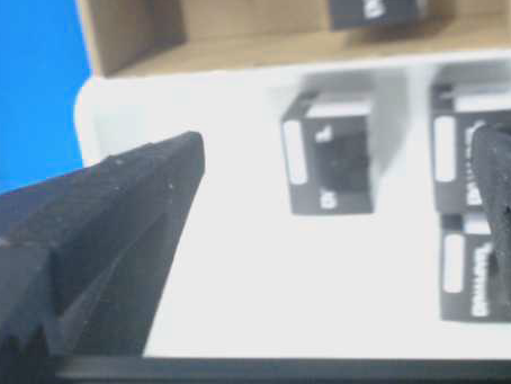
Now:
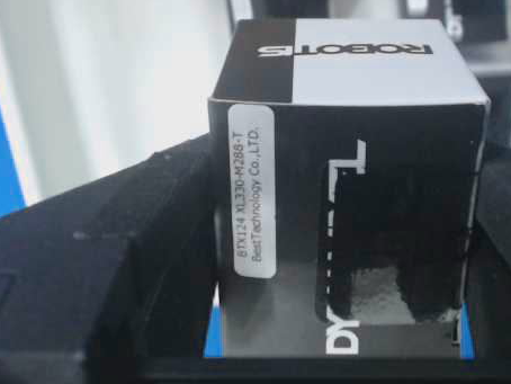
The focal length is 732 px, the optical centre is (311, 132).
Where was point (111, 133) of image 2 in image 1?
[186, 238]
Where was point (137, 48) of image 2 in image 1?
[211, 174]
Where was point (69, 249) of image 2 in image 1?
on the gripper
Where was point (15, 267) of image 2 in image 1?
on the gripper
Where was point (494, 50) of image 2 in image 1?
hidden
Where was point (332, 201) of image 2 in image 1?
out of view
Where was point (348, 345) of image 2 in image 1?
out of view
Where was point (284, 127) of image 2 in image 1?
out of view
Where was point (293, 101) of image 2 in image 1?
out of view
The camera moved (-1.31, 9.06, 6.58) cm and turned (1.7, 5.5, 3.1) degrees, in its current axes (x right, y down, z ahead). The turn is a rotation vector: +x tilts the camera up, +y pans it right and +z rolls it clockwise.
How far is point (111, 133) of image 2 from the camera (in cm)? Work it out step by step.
Match in image 1: (186, 238)
Lens distortion: small
Without the rotation = (186, 238) rotated by (-1.7, -5.5, -3.1) degrees = (118, 271)
Shift in y = 271 − 133 = 138 px
Pixels from centre = 271 − 132 = 139 px
Depth = (focal length × move down − pixels from centre × move ahead) / shift = (732 × 9.06 − 139 × 6.58) / 138 = (6631.92 − 914.62) / 138 = 5717.3 / 138 = 41.4 cm
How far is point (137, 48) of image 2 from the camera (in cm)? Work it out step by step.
Match in image 1: (211, 174)
Lens distortion: small
Without the rotation = (211, 174) rotated by (-1.7, -5.5, -3.1) degrees = (141, 204)
Shift in y = 204 − 48 = 156 px
Pixels from centre = 204 − 132 = 72 px
Depth = (focal length × move down − pixels from centre × move ahead) / shift = (732 × 9.06 − 72 × 6.58) / 156 = (6631.92 − 473.76) / 156 = 6158.16 / 156 = 39.5 cm
